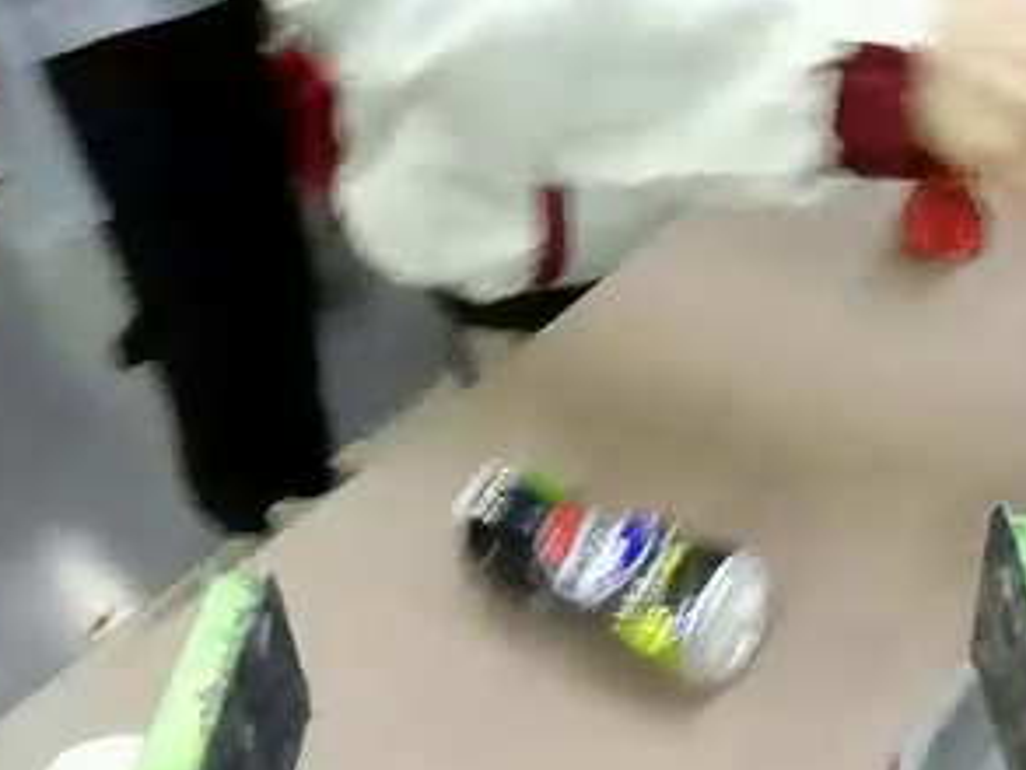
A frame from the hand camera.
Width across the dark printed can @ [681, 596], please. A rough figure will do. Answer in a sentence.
In reality, the dark printed can @ [681, 596] is 45 mm wide.

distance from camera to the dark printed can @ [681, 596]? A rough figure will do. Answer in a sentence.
In this image, the depth of the dark printed can @ [681, 596] is roughly 451 mm.

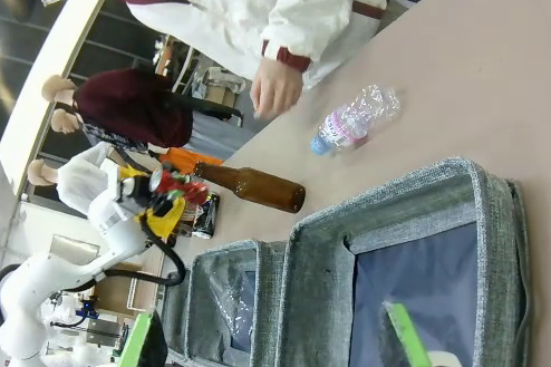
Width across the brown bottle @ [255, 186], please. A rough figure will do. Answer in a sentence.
In reality, the brown bottle @ [255, 186] is 52 mm wide.

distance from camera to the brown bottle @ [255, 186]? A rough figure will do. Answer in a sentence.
In this image, the depth of the brown bottle @ [255, 186] is roughly 663 mm.

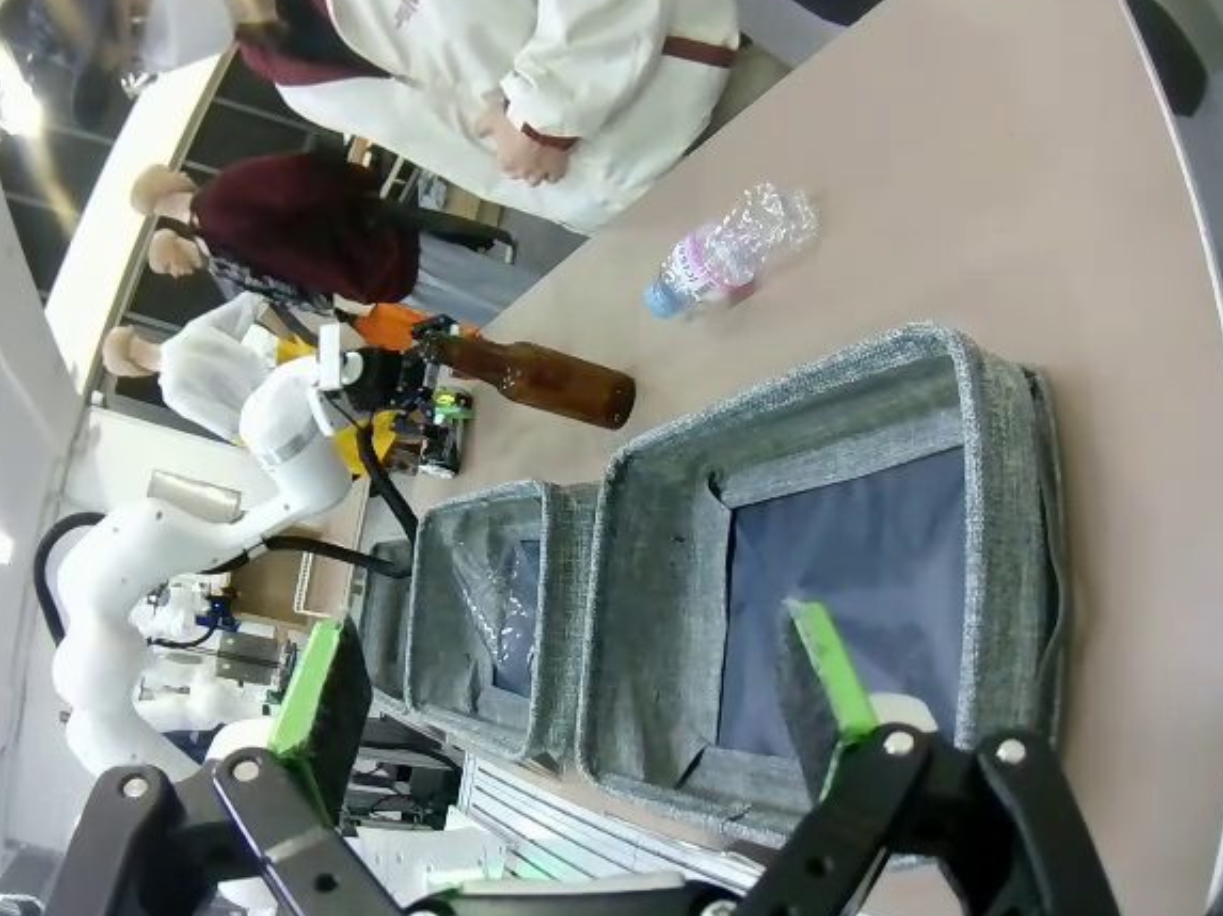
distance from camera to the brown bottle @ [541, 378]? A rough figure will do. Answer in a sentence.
In this image, the depth of the brown bottle @ [541, 378] is roughly 662 mm.

